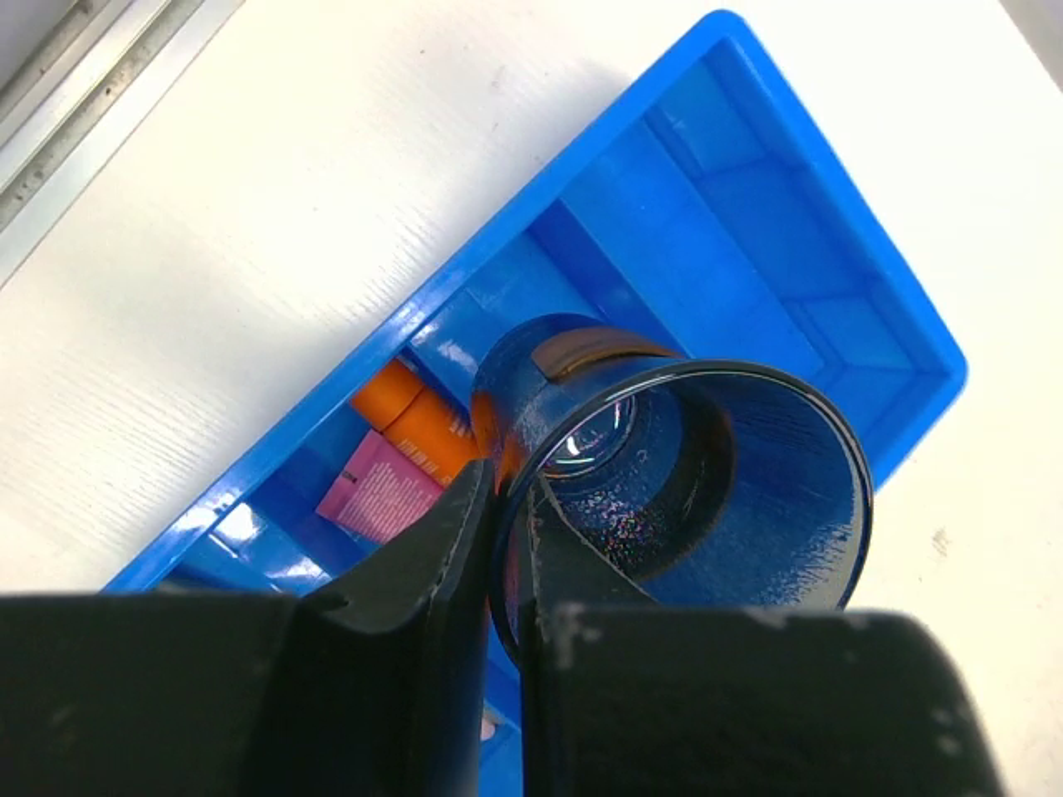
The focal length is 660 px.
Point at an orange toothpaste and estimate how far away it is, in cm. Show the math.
Position in the image: (396, 402)
Edges: (396, 448), (441, 396)
Size in pixels = √((441 - 396)² + (448 - 396)²) = 69 px
Actual size ≈ 2.9 cm
Distance from the camera = focal length × actual size / size in pixels = 660 × 2.9 / 69 = 27.7 cm
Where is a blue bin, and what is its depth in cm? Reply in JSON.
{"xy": [700, 223], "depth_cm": 33.3}
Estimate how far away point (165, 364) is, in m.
0.278
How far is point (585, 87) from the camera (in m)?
0.314
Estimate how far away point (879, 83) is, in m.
0.361
